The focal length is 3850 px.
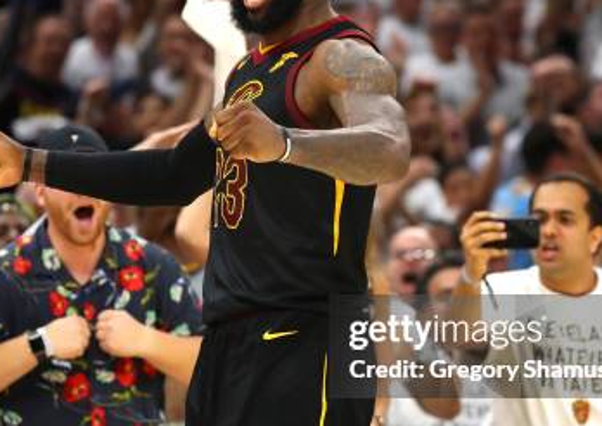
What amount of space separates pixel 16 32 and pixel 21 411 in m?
10.4

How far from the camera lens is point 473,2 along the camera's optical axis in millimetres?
25965

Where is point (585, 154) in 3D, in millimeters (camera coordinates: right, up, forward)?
(1422, 290, 19263)

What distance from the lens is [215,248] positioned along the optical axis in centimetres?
937

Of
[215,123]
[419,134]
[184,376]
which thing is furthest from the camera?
[419,134]

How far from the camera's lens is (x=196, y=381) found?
938cm

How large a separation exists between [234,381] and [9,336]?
304 centimetres

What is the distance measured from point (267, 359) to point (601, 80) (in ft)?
50.1

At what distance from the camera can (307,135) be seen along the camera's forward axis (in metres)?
8.17

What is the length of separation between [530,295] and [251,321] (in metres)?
3.76

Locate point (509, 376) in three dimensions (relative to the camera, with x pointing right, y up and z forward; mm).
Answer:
(677, -531, 12513)

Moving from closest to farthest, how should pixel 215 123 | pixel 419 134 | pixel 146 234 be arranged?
1. pixel 215 123
2. pixel 146 234
3. pixel 419 134

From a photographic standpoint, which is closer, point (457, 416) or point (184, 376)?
point (184, 376)

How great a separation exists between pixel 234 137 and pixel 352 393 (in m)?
1.42

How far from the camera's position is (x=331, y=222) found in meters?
9.06

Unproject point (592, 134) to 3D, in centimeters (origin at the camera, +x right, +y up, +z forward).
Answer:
(161, 44, 2136)

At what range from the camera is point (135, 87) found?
2254 cm

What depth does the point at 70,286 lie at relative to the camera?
12.2 m

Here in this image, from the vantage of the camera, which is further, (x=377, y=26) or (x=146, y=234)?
(x=377, y=26)

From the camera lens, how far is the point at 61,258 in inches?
482

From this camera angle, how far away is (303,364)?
907 cm

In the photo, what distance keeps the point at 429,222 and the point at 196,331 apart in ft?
23.5

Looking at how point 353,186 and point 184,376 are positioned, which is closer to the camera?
point 353,186
